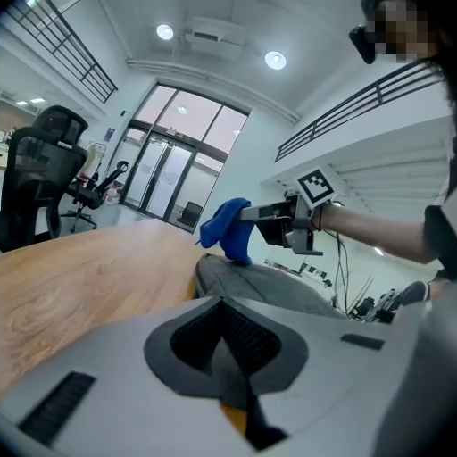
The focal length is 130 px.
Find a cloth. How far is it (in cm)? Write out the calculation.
Location: (229, 227)
Edge pixels: (225, 252), (230, 200)
Size in the image = √((230 - 225)² + (252 - 200)²) = 52 px
True size ≈ 12.1 cm
Depth = focal length × true size / size in the image = 130 × 12.1 / 52 = 30.2 cm
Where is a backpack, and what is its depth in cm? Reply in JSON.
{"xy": [276, 284], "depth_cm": 23.1}
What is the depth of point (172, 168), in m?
3.84
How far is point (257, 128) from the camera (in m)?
3.60
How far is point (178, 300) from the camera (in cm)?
28.8
